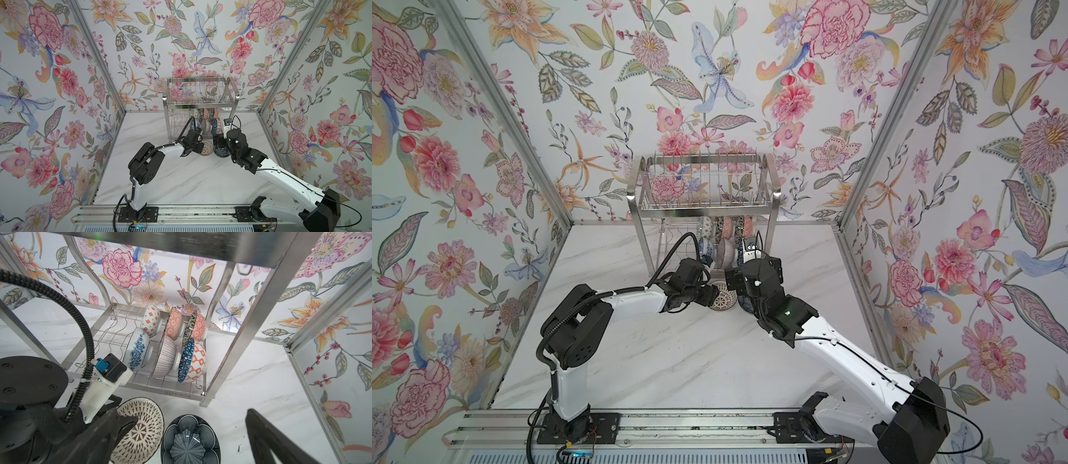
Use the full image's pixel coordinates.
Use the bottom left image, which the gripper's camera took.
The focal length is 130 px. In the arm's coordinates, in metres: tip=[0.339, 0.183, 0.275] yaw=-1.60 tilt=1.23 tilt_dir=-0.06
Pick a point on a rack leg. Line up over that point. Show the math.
Rack leg: pixel (207, 400)
Spot straight below the gripper: (169, 453)
Offset right in the picture: about 0.089 m
Offset up in the picture: about 0.096 m
Picture right, in the arm's axes = (cos(yaw), sin(yaw)) = (cos(-1.60), sin(-1.60)) = (-0.029, -1.000)
Picture up, in the arm's axes = (-sin(yaw), cos(yaw)) = (1.000, -0.029)
Move = offset right * picture right + offset up * picture up = 0.089 * (-0.029, -1.000) + 0.096 * (1.000, -0.029) = (0.093, -0.092) m
New position = tip + move = (0.339, 0.183) + (0.093, -0.092) = (0.432, 0.091) m
Length of the move = sqrt(0.093^2 + (-0.092)^2) = 0.131 m
Lined up before moving (within 0.02 m)? 0.131 >= 0.02, so no
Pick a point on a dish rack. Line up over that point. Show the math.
Dish rack: pixel (241, 332)
Spot straight below the gripper: (169, 453)
Offset right in the picture: about 0.085 m
Offset up in the picture: about 0.101 m
Picture right, in the arm's axes = (cos(yaw), sin(yaw)) = (cos(-1.60), sin(-1.60)) = (-0.029, -1.000)
Picture up, in the arm's axes = (-sin(yaw), cos(yaw)) = (1.000, -0.029)
Move = offset right * picture right + offset up * picture up = 0.085 * (-0.029, -1.000) + 0.101 * (1.000, -0.029) = (0.099, -0.088) m
New position = tip + move = (0.339, 0.183) + (0.099, -0.088) = (0.438, 0.095) m
Length of the move = sqrt(0.099^2 + (-0.088)^2) = 0.132 m
Lined up before moving (within 0.02 m)? 0.132 >= 0.02, so no
